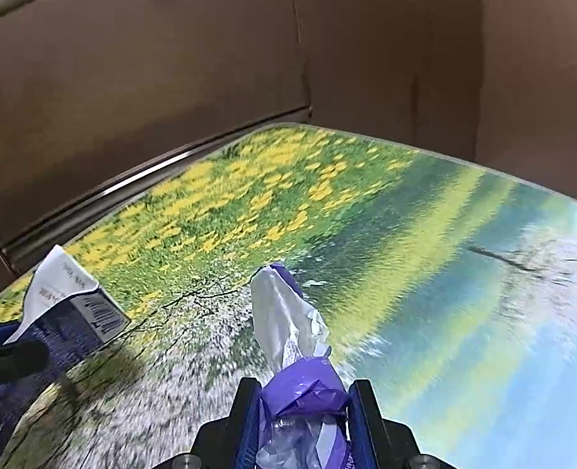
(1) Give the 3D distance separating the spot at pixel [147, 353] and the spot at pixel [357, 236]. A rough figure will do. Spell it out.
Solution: seventeen centimetres
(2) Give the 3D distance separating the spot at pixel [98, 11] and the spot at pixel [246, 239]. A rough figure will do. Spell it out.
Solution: forty centimetres
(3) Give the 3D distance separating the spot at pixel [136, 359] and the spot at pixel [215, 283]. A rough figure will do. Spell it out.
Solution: eight centimetres
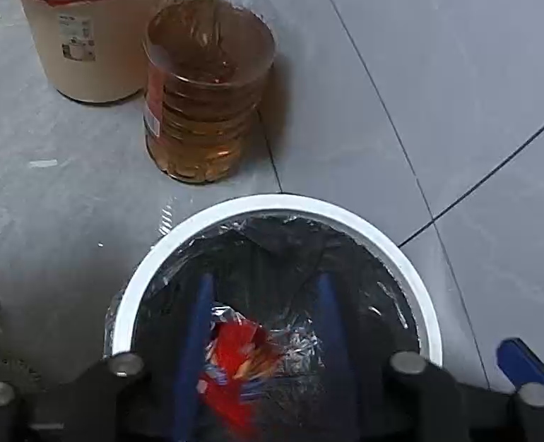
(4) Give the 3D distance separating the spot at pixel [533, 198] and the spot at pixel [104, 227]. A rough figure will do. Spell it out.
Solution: fifty-one centimetres
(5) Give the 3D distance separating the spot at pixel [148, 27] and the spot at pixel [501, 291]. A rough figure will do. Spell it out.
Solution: forty-three centimetres
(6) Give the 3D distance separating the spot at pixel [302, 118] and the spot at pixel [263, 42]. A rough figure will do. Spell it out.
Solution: eleven centimetres
